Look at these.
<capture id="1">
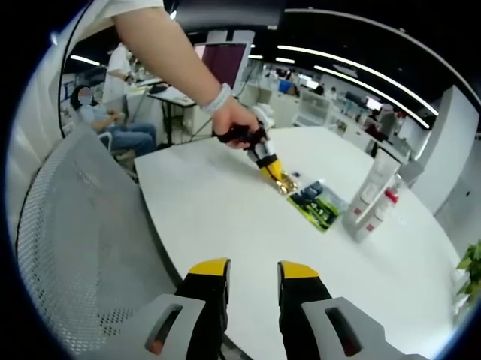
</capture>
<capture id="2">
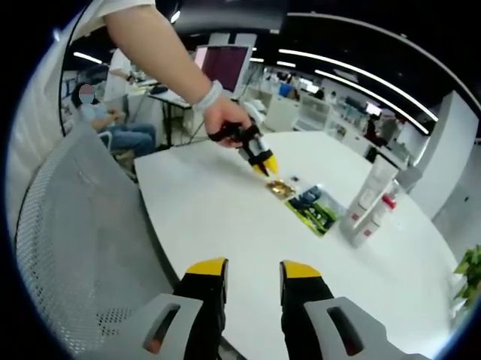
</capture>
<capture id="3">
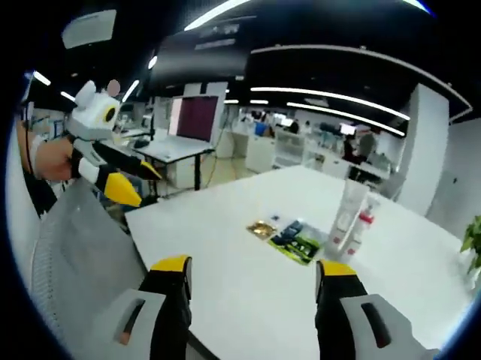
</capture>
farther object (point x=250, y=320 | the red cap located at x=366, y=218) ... the red cap located at x=366, y=218
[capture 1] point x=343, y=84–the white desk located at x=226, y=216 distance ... 5590 mm
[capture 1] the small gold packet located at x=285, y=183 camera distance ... 380 mm
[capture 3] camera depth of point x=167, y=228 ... 357 mm
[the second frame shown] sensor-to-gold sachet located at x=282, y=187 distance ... 399 mm
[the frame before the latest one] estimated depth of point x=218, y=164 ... 417 mm
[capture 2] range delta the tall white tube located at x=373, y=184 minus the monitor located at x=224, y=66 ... -262 mm
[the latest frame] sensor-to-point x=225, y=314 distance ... 191 mm
